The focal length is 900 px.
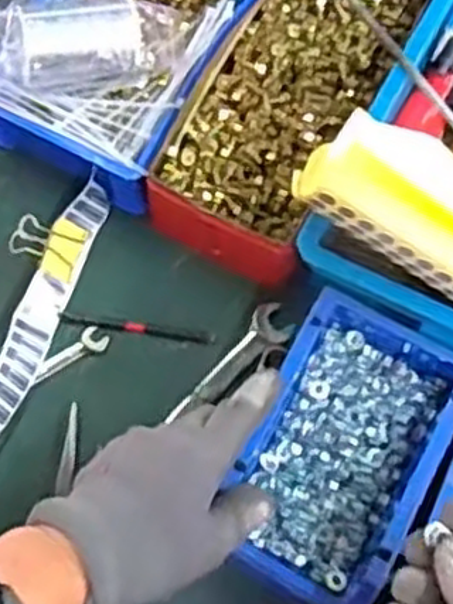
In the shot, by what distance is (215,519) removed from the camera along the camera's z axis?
1.564 feet

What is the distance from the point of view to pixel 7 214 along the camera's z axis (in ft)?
2.101

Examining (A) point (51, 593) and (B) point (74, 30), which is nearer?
(A) point (51, 593)

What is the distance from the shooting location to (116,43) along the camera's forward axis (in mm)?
586

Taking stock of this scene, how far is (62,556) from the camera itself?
43.8cm

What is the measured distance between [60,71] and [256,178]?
155 millimetres

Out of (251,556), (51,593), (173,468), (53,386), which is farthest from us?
(53,386)

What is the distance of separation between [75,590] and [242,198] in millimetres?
284

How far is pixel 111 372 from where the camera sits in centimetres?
60.3

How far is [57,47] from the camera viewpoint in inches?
22.75

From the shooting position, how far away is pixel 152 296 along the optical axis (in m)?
0.629

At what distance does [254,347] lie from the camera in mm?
610

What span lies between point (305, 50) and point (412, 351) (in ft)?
0.761

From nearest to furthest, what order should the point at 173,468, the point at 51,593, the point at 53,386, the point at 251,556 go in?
the point at 51,593 → the point at 173,468 → the point at 251,556 → the point at 53,386

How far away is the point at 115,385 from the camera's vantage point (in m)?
0.600

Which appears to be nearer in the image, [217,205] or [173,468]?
[173,468]

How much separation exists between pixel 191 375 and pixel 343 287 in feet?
0.391

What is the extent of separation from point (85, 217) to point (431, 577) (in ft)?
1.083

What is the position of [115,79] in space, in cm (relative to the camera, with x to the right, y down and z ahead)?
(-7.7, -15.5, 60.7)

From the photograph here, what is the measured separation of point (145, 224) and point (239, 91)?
119 millimetres

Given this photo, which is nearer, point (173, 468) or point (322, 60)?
point (173, 468)

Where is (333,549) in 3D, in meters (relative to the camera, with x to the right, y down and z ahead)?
(0.060, 0.141, 0.552)

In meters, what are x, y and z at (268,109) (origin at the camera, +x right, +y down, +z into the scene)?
(0.031, -0.139, 0.640)
